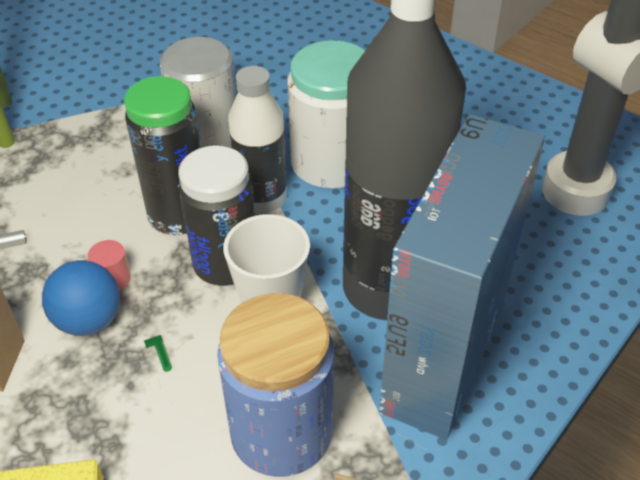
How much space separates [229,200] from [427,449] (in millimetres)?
262

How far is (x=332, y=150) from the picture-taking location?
33.00 inches

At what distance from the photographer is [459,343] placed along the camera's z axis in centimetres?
59.0

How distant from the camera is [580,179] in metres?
0.83

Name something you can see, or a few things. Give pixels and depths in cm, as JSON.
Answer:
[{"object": "hex key", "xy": [160, 351], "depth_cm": 73.7}, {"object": "cylinder", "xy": [112, 260], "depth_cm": 77.0}]

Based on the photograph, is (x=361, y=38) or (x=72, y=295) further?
(x=361, y=38)

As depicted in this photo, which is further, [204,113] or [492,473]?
[204,113]

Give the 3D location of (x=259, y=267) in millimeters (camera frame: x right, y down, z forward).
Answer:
(-55, 25, 772)

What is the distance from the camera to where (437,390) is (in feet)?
2.10

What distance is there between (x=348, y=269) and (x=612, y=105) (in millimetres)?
282

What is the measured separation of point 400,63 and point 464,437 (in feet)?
1.01

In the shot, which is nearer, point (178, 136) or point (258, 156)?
point (178, 136)

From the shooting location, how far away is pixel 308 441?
24.83 inches

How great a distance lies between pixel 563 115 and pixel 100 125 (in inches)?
20.67

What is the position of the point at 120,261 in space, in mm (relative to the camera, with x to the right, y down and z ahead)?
(-182, 20, 771)

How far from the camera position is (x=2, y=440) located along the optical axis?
0.69 metres

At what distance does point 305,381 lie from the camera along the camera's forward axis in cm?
57.7

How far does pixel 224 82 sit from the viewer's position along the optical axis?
85.4 cm
